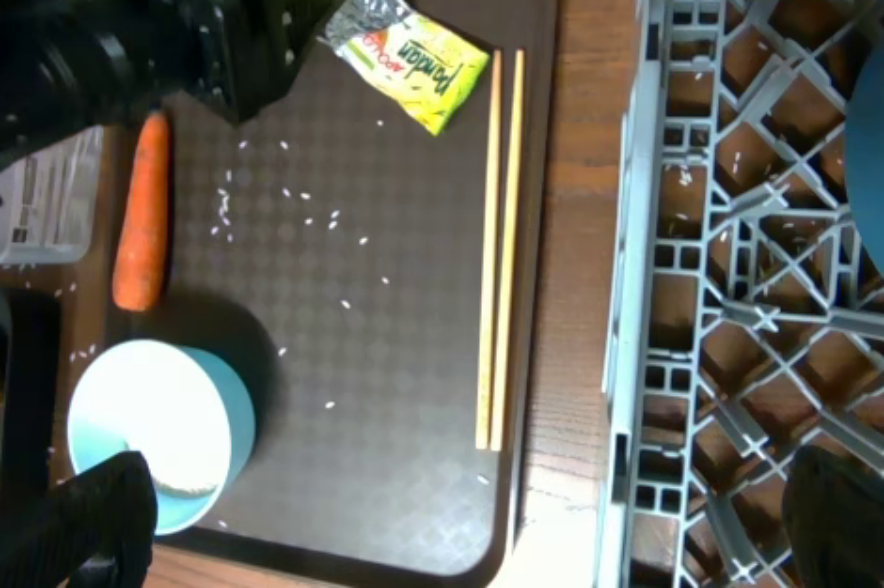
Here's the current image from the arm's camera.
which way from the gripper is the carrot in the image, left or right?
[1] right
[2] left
[2]

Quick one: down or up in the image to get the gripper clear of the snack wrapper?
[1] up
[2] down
[2]

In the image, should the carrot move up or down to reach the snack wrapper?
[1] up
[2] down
[1]

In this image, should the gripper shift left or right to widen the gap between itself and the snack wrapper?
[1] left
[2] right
[2]

